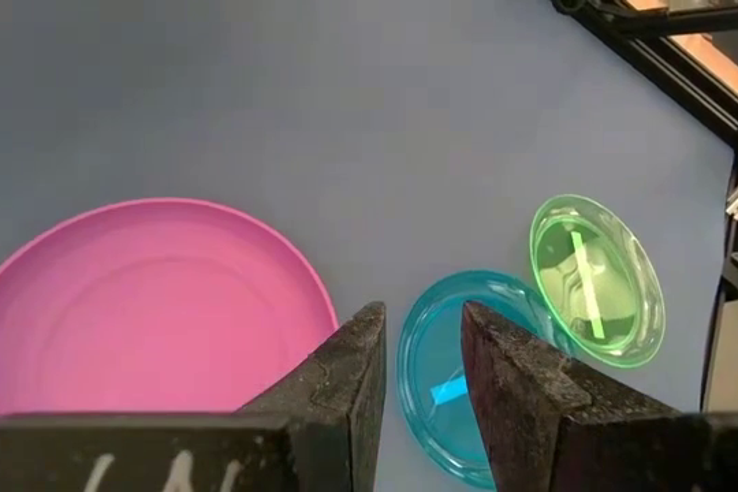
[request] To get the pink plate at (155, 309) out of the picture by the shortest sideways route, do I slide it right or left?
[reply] left
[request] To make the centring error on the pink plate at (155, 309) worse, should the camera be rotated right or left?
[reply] right
